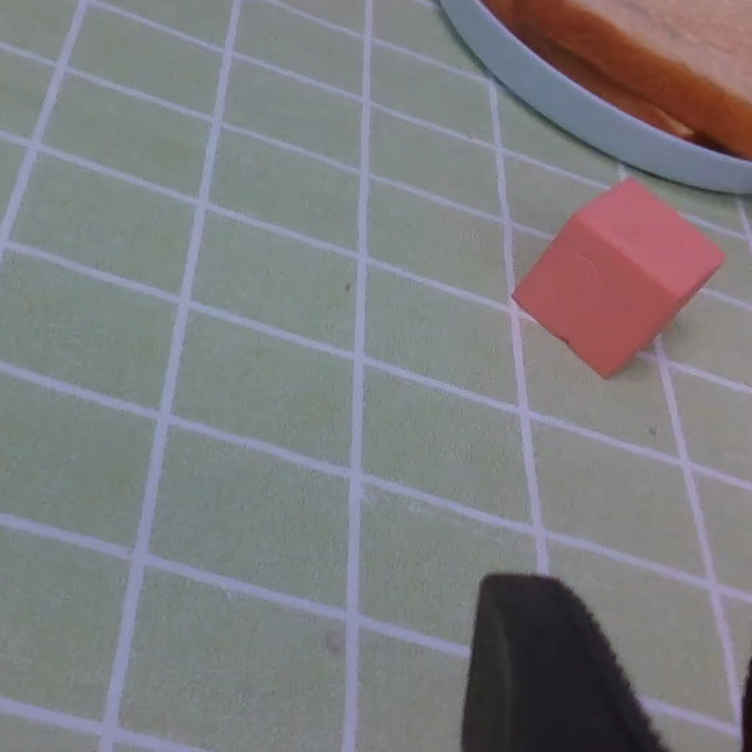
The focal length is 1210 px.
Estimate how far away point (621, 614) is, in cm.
28.0
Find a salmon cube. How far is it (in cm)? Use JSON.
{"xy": [617, 274], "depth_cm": 32.1}
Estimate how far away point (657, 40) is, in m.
0.416
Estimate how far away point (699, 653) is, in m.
0.280
